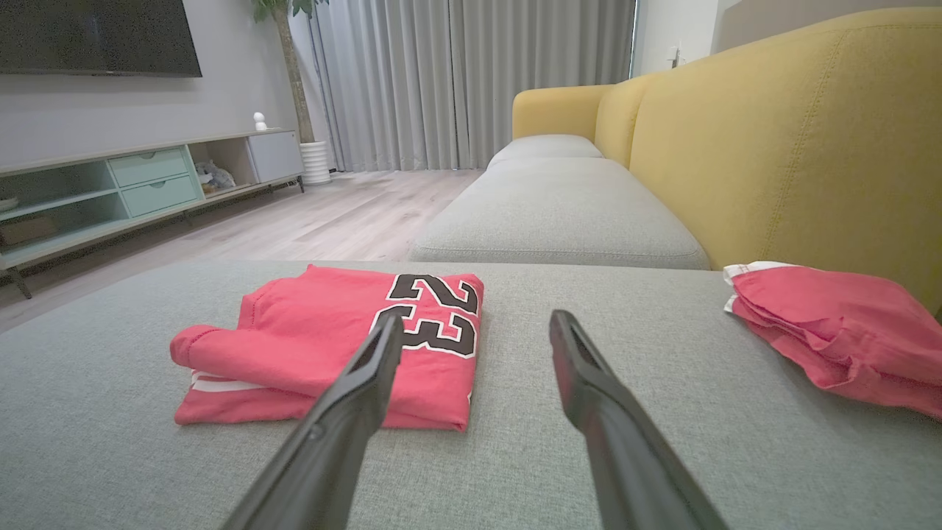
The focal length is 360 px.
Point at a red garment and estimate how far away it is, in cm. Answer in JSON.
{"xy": [266, 365], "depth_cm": 24.1}
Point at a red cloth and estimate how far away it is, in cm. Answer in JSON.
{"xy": [842, 321], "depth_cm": 22.4}
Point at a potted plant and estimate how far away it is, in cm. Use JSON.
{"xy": [319, 149], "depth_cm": 313.9}
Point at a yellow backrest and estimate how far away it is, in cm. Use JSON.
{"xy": [786, 140], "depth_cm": 48.1}
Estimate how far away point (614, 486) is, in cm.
6.5
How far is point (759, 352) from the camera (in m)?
0.28
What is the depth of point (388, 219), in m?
2.11
